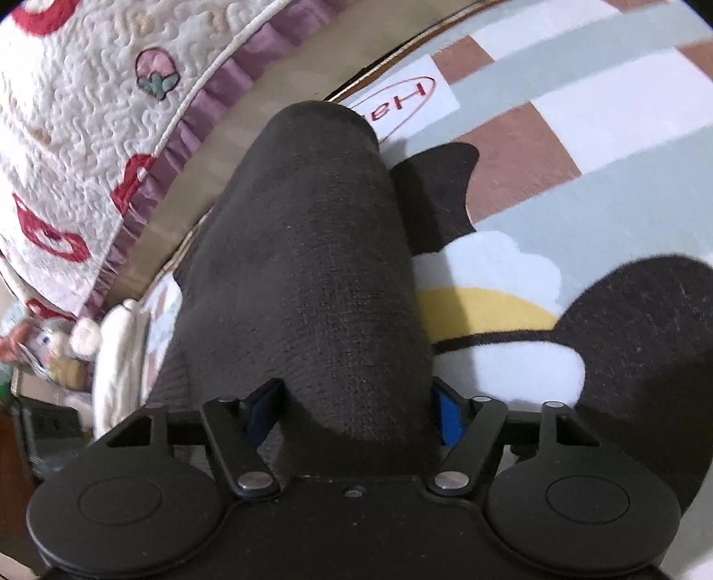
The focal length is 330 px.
In this image, the depth of the surface at x=122, y=279 is roughly 69.0 centimeters.
The camera sees the surface at x=422, y=279 at a depth of 18.1 centimeters.
From where the picture was taken, the surface at x=279, y=188 is about 15.7 centimeters away.
With the surface at x=344, y=140 set to zero depth, the surface at x=333, y=99 sits at 16.1 centimeters.
